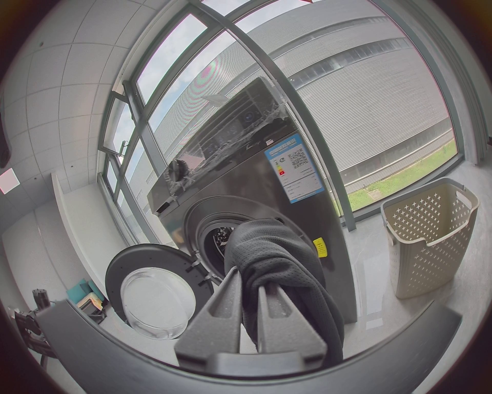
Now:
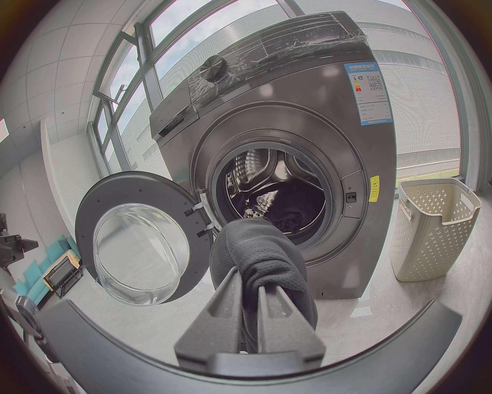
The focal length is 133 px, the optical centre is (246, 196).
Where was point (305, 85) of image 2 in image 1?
[238, 180]
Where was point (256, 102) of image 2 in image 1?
[210, 196]
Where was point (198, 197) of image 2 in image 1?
[194, 256]
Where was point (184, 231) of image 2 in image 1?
[188, 283]
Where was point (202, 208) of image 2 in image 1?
[199, 263]
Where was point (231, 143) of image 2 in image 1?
[205, 222]
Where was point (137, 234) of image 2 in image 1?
[153, 289]
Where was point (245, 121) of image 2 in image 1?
[209, 208]
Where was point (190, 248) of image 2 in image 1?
[194, 295]
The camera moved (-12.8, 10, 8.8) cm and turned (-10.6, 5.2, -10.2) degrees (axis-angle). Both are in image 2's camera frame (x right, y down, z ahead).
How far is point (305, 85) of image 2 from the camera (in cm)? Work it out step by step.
Match in image 1: (238, 180)
Lens distortion: too large to triangulate
Depth by eye ~ 17.0 cm
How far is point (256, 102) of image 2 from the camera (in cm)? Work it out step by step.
Match in image 1: (210, 196)
Lens distortion: too large to triangulate
Depth by eye ~ 21.6 cm
